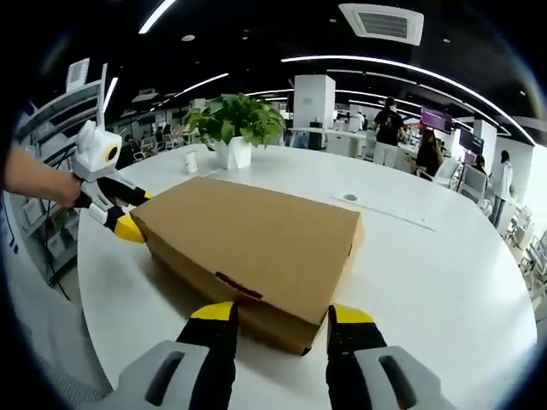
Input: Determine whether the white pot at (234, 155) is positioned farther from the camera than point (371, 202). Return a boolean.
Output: true
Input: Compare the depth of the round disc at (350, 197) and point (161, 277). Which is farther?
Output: the round disc at (350, 197)
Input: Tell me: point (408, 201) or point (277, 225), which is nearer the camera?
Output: point (277, 225)
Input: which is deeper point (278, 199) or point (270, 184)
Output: point (270, 184)
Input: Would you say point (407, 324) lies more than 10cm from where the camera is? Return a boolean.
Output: true
